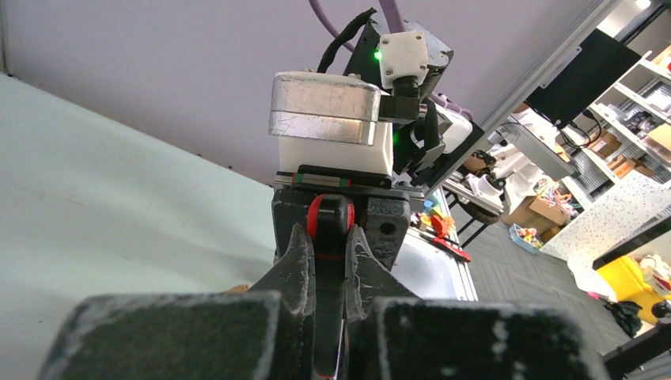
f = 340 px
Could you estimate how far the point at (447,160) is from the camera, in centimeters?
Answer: Approx. 50.8cm.
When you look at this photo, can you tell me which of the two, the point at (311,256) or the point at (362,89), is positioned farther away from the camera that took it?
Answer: The point at (362,89).
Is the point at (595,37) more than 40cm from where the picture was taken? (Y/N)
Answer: Y.
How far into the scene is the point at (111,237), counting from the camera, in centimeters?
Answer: Approx. 58.9cm.
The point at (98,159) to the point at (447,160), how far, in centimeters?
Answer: Approx. 67.4cm.
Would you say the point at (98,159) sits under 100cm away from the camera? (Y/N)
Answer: Y.
